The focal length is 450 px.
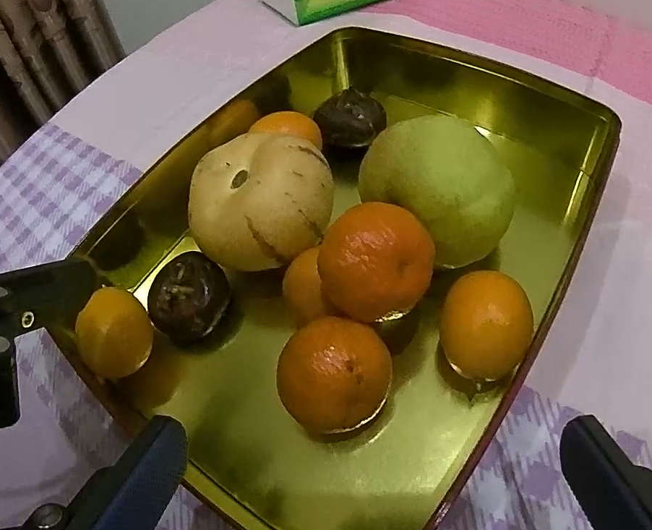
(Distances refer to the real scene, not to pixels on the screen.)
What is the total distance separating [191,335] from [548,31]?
366 mm

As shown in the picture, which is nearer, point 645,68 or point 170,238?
point 170,238

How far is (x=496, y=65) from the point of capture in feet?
0.679

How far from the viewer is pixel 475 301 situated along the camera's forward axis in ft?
0.492

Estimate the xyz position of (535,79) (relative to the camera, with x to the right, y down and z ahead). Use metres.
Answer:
(0.105, -0.098, 0.197)

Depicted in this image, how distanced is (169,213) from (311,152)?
0.081 m

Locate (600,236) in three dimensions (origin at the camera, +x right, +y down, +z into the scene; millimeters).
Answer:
(138, -16, 196)

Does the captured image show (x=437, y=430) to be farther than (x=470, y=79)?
No

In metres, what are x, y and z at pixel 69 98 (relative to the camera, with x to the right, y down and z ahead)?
(-0.659, -0.424, 0.943)

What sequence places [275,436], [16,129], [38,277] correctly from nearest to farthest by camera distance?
[38,277] < [275,436] < [16,129]

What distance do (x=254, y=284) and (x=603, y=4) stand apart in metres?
0.423

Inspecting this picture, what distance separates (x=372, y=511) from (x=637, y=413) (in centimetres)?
11.6

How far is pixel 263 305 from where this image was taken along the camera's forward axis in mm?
201

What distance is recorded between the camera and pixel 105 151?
0.968ft

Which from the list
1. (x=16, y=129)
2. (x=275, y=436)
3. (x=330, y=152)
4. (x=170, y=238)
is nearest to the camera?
(x=275, y=436)

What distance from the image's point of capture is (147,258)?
0.693ft

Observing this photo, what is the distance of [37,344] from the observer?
0.209 meters

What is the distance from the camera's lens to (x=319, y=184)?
177mm

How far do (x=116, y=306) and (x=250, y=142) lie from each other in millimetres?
91

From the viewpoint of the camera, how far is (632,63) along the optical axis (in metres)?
0.280

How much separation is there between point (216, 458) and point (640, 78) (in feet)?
1.267

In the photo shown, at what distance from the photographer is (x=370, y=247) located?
0.140 m
